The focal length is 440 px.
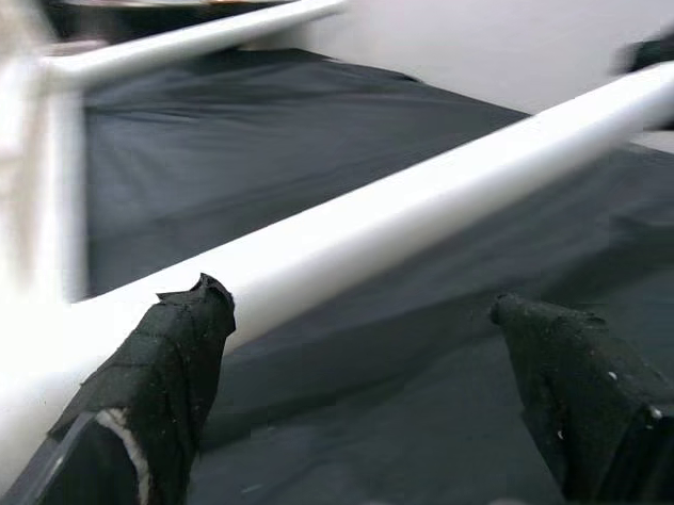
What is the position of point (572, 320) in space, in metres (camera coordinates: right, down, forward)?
(0.042, 0.012, 0.077)

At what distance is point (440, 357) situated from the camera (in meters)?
0.198

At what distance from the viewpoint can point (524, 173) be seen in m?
0.179

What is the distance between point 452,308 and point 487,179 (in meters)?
0.081

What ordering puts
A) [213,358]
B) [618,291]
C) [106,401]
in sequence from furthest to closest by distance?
[618,291] → [213,358] → [106,401]

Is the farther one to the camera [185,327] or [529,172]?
[529,172]

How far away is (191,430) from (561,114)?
0.660 feet

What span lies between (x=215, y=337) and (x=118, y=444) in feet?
0.108

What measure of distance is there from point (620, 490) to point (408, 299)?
16.9 centimetres

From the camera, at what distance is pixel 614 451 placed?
63 millimetres

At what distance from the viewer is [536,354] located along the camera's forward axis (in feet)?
0.277

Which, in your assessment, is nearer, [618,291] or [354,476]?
[354,476]

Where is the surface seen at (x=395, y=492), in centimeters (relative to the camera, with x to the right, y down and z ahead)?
(1.9, 7.9, 14.1)

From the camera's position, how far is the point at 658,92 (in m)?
0.201

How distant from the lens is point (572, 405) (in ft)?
0.239

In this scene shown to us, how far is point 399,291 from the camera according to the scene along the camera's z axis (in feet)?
0.780

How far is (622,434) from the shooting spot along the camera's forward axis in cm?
6.2

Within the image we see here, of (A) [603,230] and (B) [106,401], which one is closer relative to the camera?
(B) [106,401]

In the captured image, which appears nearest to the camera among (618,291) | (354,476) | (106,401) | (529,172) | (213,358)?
(106,401)

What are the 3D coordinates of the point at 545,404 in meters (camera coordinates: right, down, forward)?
(0.040, 0.029, 0.081)

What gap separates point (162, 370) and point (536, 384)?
0.227 feet

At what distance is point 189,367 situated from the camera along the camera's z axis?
7.8 centimetres
